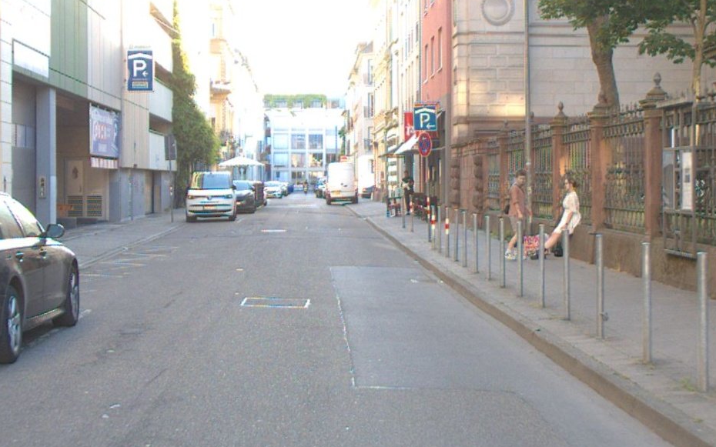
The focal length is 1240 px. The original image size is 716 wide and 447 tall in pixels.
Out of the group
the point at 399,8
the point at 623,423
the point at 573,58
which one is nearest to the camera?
the point at 623,423

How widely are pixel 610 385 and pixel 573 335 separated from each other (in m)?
2.69

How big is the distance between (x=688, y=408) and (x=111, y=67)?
37.3 meters

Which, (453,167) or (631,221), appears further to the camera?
(453,167)

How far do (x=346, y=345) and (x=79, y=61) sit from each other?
2725 centimetres

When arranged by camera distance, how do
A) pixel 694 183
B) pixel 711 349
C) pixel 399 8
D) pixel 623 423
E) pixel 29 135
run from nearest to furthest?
pixel 623 423
pixel 711 349
pixel 694 183
pixel 29 135
pixel 399 8

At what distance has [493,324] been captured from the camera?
1424 centimetres

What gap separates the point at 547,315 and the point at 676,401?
555 cm

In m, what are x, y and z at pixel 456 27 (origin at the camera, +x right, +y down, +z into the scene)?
(3.24, -6.17, 40.78)

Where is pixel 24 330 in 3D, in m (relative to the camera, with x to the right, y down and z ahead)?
(-3.04, 0.92, 11.31)

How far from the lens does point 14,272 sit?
10425 millimetres

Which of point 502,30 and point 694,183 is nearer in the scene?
point 694,183

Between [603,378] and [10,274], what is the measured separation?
4.92 meters

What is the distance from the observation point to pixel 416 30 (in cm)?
5493

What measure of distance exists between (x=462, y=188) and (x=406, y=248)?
32.7 ft

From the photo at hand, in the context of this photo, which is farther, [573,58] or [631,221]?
[573,58]

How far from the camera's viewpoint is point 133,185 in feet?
164

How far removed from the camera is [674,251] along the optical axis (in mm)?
16693

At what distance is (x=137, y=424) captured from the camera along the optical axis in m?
8.02

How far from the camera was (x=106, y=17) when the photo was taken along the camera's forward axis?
42.7 m

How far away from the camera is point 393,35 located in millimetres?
69159

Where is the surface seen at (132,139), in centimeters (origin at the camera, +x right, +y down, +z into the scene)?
(-876, -310, 4793)

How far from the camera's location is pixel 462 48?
132 ft
